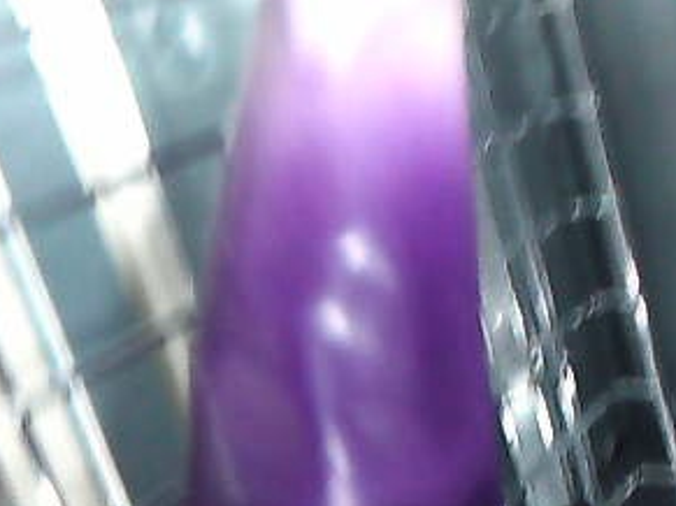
Range to the eggplant near (351,432), in cm?
=> It's roughly 10 cm from the lens.
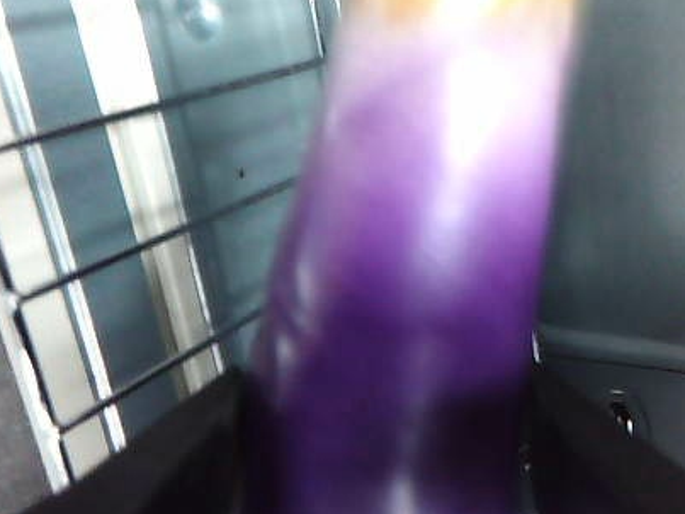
Range to the eggplant near (420,293), in cm?
=> It's roughly 10 cm from the lens.
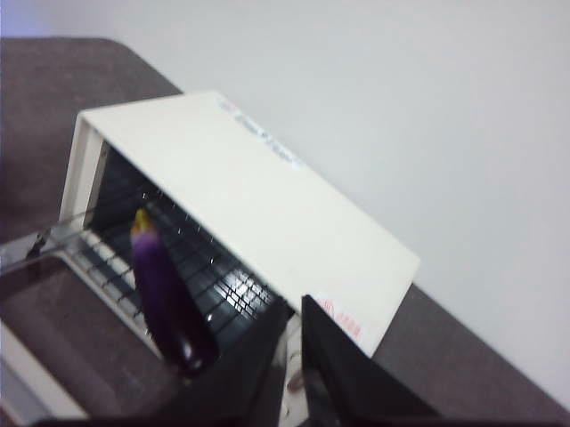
Range to the point at (16,330), in cm?
=> It's roughly 42 cm from the lens.
